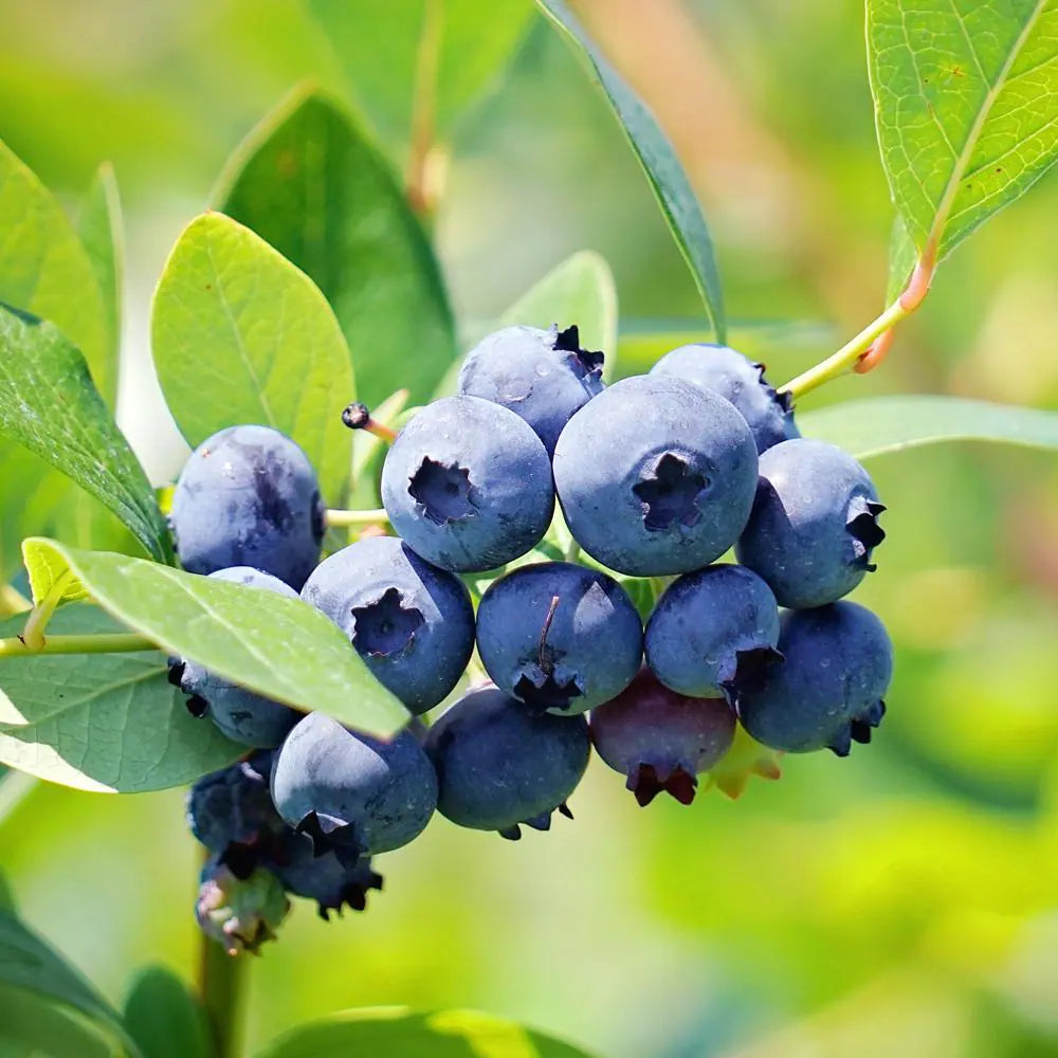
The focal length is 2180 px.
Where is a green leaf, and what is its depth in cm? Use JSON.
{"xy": [241, 636], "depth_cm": 15.8}
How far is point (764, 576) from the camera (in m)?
0.183
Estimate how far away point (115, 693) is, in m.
0.192
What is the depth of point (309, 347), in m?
0.204
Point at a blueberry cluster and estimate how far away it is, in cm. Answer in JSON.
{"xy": [535, 607], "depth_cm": 17.4}
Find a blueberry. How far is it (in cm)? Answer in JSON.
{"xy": [656, 476], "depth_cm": 17.2}
